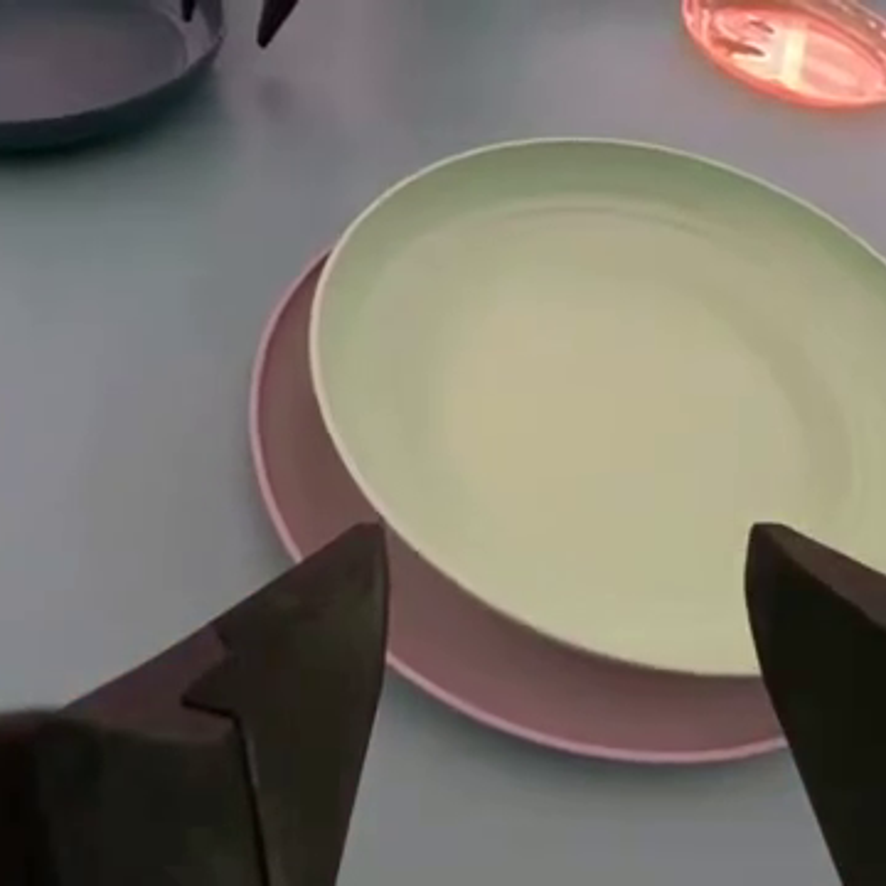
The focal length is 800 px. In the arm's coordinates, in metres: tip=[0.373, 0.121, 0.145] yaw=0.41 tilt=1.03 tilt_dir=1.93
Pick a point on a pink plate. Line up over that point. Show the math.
Pink plate: pixel (446, 653)
Where the gripper would land: (491, 833)
Error right in the image: about -0.016 m
Error up in the image: about 0.047 m
Image right, in the arm's axes = (cos(yaw), sin(yaw)) = (cos(0.41), sin(0.41)) = (0.917, 0.399)
Image up, in the arm's axes = (-sin(yaw), cos(yaw)) = (-0.399, 0.917)
Move = error right * image right + error up * image up = -0.016 * (0.917, 0.399) + 0.047 * (-0.399, 0.917) = (-0.033, 0.037) m
Target = tip + move = (0.373, 0.121) + (-0.033, 0.037) = (0.340, 0.158) m
Length of the move = sqrt((-0.033)^2 + 0.037^2) = 0.050 m
Lined up before moving (within 0.02 m)? 0.050 >= 0.02, so no
